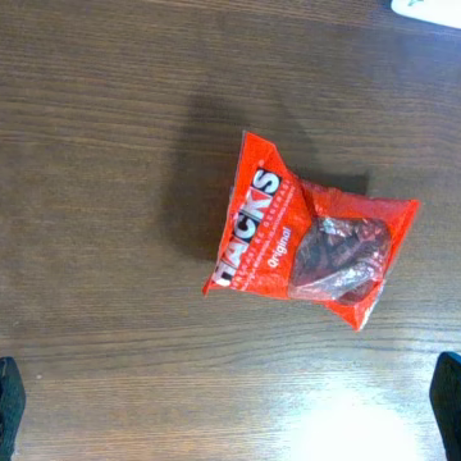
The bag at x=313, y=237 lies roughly 22.0 cm from the fingertips.
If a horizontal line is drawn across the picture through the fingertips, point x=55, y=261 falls above it.
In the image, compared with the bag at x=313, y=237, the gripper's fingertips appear lower.
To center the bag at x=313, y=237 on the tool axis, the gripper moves 6.0 cm right and 6.6 cm down.
